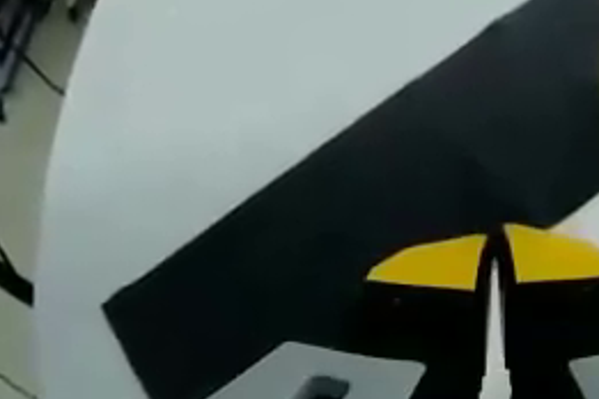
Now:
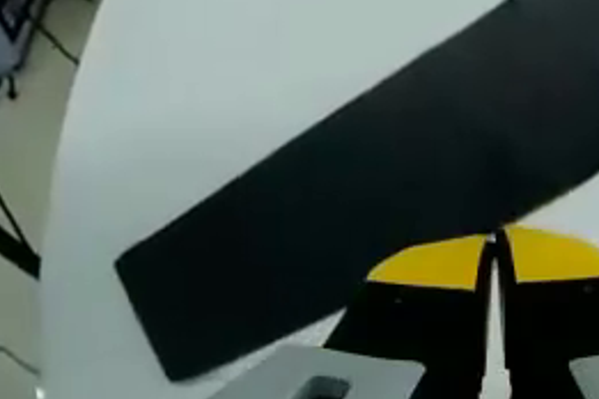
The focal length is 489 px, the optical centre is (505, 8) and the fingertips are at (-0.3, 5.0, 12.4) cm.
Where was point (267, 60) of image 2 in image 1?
[252, 92]
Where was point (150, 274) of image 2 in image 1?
[141, 314]
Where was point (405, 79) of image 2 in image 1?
[389, 111]
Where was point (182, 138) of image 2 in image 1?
[171, 166]
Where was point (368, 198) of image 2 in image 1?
[355, 232]
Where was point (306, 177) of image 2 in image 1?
[294, 214]
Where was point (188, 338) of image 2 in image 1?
[182, 374]
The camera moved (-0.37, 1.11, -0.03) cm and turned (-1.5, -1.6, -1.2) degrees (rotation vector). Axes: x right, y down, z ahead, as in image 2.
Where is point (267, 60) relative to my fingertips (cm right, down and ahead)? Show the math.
Same point in image 1: (252, 92)
Lens distortion: too large to triangulate
Estimated depth ≈ 31.1 cm
Right of the camera ≈ -16.6 cm
Down from the camera ≈ 3.7 cm
From the fingertips = (right, down, depth) − fingertips = (-16.6, 3.7, 31.1) − (-0.3, 5.0, 12.4) = (-16.3, -1.3, 18.7) cm
Between the fingers? no
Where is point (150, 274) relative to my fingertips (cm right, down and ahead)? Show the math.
Same point in image 1: (141, 314)
Lens distortion: too large to triangulate
Estimated depth ≈ 18.2 cm
Right of the camera ≈ -19.3 cm
Down from the camera ≈ 14.4 cm
From the fingertips = (right, down, depth) − fingertips = (-19.3, 14.4, 18.2) − (-0.3, 5.0, 12.4) = (-19.0, 9.4, 5.8) cm
Between the fingers? no
